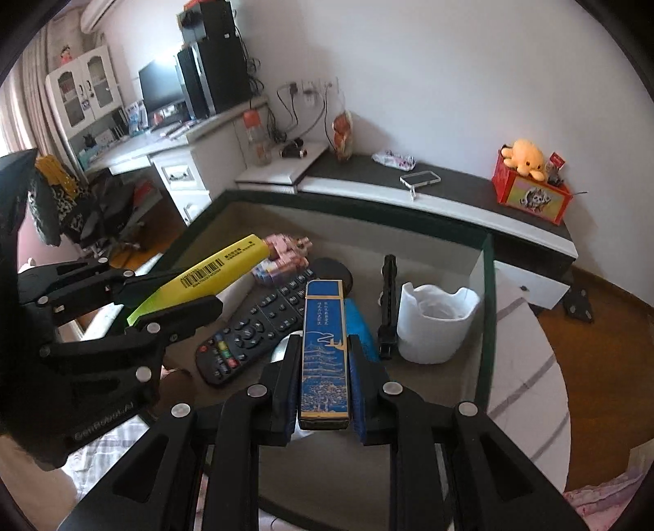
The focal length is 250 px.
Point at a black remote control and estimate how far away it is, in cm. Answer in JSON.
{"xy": [262, 327], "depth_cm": 18.9}
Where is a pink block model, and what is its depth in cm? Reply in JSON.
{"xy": [282, 253], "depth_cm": 22.5}
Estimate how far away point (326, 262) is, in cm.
21.8
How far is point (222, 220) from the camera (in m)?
0.264
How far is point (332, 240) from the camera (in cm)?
25.3
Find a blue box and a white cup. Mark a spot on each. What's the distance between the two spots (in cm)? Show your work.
Blue box: at (325, 351), depth ≈ 10.1 cm
White cup: at (435, 327), depth ≈ 14.3 cm
Difference across the image ≈ 6.9 cm
Depth difference = 14.3 - 10.1 = 4.2 cm
Distance = sqrt(difference across the image^2 + depth difference^2) = sqrt(6.9^2 + 4.2^2) = 8.1 cm
